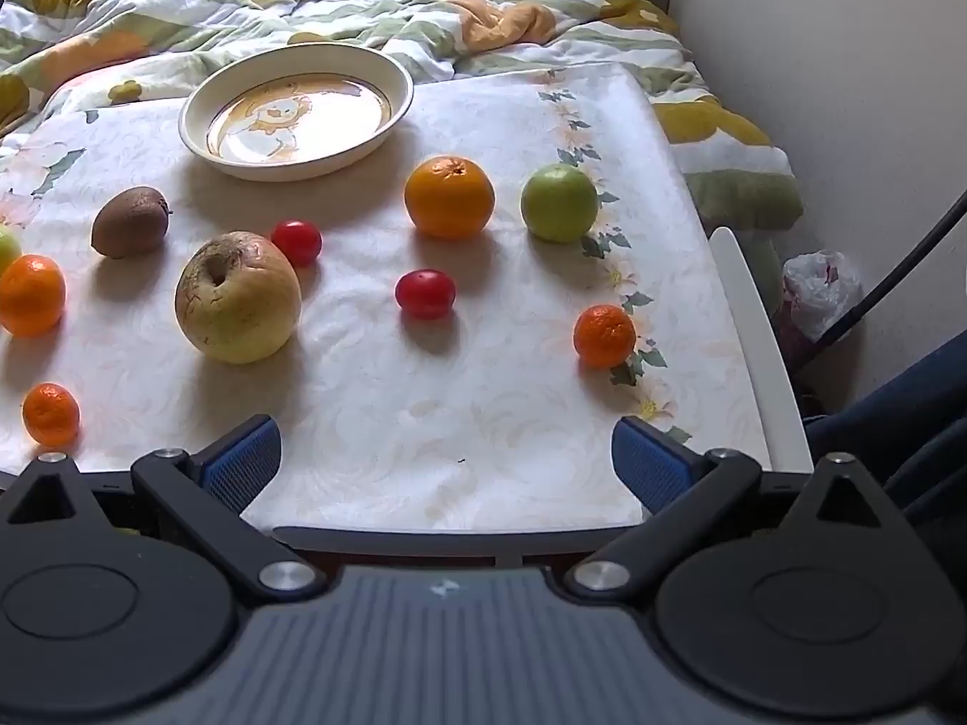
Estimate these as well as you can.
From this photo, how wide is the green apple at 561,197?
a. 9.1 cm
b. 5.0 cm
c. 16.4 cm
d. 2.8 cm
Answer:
b
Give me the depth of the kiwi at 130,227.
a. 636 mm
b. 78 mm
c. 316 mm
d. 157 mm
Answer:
c
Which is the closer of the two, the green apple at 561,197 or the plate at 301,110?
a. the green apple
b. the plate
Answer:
a
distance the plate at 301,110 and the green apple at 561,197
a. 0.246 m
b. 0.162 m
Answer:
a
